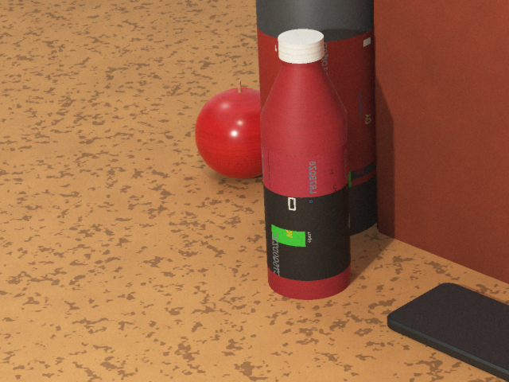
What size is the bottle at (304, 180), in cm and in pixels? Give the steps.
Real size ≈ 18.7 cm
Edges: (301, 29), (308, 299)
Size in the image = √((308 − 301)² + (299 − 29)²) = 270 px
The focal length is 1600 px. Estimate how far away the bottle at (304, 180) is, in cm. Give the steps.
Distance from the camera = focal length × real size ÷ size in the image = 1600 × 18.7 ÷ 270 = 110.8 cm
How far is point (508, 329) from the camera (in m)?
1.04
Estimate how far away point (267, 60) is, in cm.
114.8
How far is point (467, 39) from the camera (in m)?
1.06
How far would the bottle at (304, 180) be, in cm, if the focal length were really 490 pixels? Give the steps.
Distance from the camera = focal length × real size ÷ size in the image = 490 × 18.7 ÷ 270 = 33.9 cm
